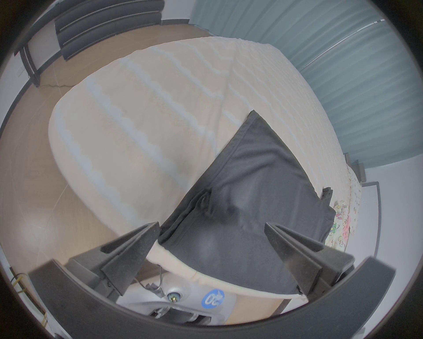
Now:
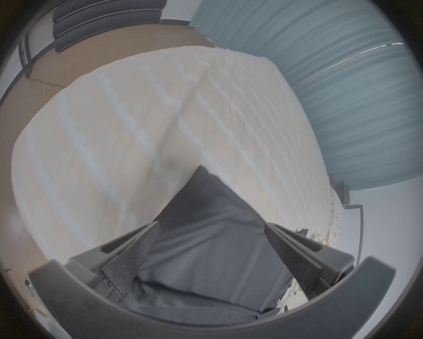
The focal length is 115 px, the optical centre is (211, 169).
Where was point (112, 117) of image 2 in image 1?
[182, 75]
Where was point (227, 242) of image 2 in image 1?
[279, 174]
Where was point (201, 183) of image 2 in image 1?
[255, 120]
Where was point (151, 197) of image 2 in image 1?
[223, 128]
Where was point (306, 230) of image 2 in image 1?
[330, 192]
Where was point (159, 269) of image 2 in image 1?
[236, 188]
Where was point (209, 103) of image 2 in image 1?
[243, 76]
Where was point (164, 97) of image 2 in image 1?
[214, 69]
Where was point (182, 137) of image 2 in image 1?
[233, 94]
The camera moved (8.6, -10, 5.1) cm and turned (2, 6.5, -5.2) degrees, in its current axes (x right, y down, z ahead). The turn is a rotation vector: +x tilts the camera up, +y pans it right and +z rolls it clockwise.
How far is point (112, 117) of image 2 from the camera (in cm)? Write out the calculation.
In image 1: (182, 75)
Lens distortion: too large to triangulate
Estimated depth ≈ 12.6 cm
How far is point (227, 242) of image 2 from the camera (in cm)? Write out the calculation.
In image 1: (279, 174)
Lens distortion: too large to triangulate
Estimated depth ≈ 18.5 cm
